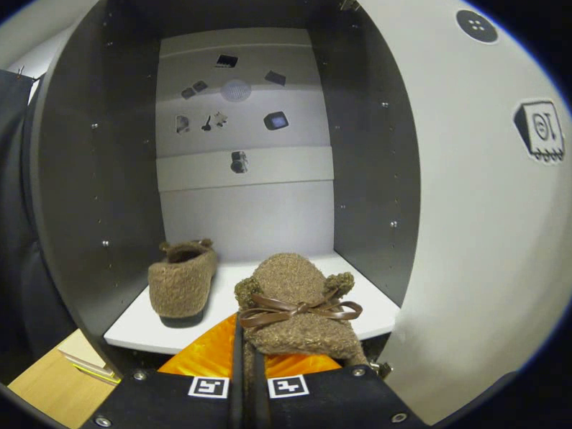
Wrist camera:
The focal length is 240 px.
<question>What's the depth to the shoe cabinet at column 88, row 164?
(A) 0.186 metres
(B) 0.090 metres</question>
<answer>A</answer>
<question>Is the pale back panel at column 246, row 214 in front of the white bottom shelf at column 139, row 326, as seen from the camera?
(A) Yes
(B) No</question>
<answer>B</answer>
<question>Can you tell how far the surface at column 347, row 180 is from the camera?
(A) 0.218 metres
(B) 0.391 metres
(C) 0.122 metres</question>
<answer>B</answer>
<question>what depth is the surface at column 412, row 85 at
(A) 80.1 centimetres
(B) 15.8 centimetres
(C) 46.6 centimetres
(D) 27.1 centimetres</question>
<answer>B</answer>
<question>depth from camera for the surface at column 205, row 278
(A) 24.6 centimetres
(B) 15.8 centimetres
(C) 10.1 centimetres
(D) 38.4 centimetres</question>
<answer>A</answer>
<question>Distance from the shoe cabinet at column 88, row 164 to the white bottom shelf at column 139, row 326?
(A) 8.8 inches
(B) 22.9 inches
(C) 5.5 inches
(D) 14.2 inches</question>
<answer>A</answer>
